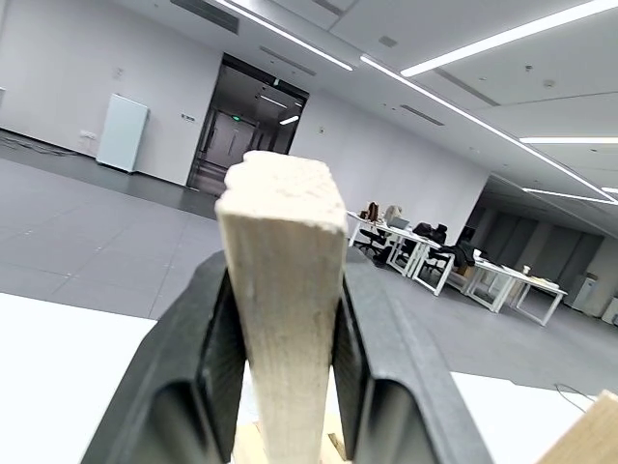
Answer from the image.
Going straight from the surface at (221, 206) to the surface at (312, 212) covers two centimetres.
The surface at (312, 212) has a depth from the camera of six centimetres.
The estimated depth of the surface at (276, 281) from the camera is seven centimetres.
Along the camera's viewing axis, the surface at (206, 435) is six centimetres out.
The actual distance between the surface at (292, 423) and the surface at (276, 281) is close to six centimetres.
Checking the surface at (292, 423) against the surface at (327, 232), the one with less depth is the surface at (327, 232).
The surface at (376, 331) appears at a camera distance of six centimetres.
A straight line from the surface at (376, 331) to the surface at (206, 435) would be four centimetres long.
